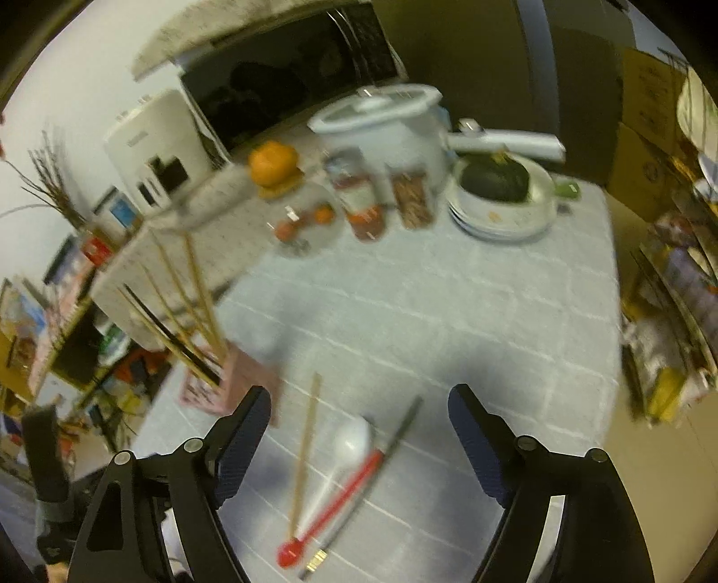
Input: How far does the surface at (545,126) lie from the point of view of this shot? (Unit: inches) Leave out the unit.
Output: 16.0
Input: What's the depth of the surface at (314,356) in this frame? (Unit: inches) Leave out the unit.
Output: 13.7
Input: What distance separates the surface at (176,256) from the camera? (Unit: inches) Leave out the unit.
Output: 23.2
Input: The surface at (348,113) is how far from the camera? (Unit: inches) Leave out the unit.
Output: 15.0
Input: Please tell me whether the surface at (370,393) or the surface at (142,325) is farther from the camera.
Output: surface at (142,325)
